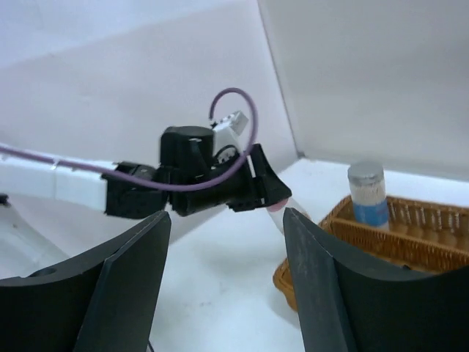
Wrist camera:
From fingertips to the wicker tray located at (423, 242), what's the distance? [millimetres] Number only. Answer: 428
